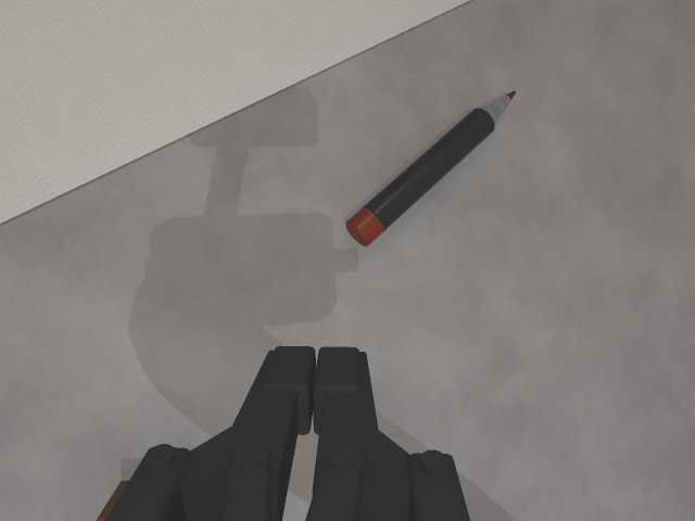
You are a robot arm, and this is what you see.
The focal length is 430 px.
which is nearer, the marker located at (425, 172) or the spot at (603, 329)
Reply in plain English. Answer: Pretty sure it's the marker located at (425, 172).
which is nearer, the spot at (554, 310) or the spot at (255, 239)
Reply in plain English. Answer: Pretty sure it's the spot at (255, 239).
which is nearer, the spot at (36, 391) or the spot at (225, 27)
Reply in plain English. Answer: Pretty sure it's the spot at (36, 391).
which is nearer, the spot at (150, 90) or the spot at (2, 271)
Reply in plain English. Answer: Pretty sure it's the spot at (2, 271).
